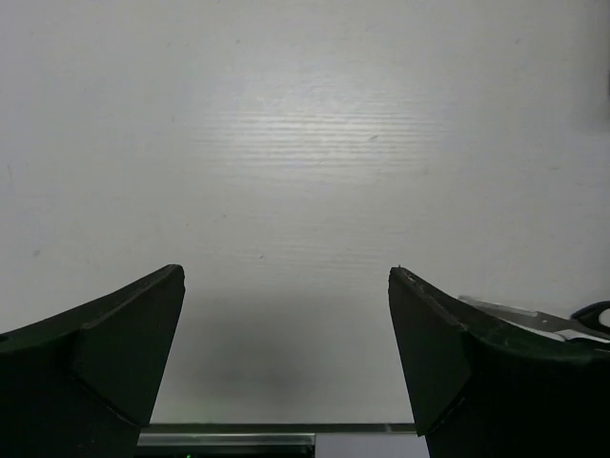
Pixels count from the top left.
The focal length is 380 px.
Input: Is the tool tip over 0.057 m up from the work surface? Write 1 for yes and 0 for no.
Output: 1.
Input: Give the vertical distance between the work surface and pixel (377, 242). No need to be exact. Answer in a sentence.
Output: It's 0.00 m up.
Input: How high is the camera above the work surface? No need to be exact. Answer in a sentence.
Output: It's 0.29 m up.
